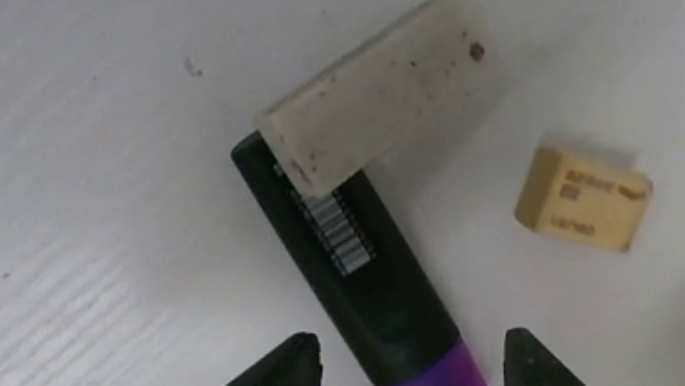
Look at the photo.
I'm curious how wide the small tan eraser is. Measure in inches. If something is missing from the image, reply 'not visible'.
roughly 0.9 inches
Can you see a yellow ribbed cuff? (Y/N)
N.
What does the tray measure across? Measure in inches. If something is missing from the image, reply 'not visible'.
not visible
